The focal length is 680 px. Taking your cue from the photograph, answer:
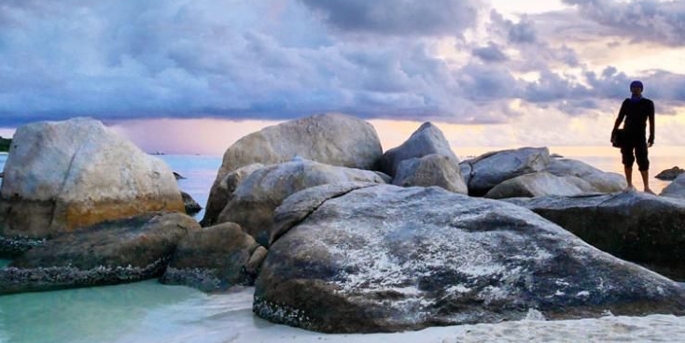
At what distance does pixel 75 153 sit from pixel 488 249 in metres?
8.89

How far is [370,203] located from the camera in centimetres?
809

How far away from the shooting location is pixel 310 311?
655cm

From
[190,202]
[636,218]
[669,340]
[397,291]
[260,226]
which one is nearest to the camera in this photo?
[669,340]

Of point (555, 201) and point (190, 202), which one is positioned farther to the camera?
point (190, 202)

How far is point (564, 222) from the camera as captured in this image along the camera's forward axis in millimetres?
9236

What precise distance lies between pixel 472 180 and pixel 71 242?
29.7 feet

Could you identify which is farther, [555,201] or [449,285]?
[555,201]

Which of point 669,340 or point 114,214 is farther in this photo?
point 114,214

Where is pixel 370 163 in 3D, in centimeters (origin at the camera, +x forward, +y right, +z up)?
(1739, 70, 21)

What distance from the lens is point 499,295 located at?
6.35 metres

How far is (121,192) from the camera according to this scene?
13.1 m

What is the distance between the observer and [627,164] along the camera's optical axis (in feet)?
35.7

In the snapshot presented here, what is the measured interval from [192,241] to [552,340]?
588 cm

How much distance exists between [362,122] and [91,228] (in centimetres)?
899

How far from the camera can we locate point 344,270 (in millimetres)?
6807

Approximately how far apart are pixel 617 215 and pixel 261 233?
5.47 metres

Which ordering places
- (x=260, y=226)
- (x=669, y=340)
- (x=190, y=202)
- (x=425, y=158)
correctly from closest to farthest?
(x=669, y=340), (x=260, y=226), (x=425, y=158), (x=190, y=202)

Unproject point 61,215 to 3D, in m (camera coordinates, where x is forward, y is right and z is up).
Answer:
(12.36, -5.09, -0.79)

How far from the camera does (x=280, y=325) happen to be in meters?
6.71

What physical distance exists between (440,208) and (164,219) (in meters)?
4.68

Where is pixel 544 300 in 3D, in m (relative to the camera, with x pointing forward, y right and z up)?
(6.23, 1.85, -1.18)

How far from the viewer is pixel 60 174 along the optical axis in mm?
12661
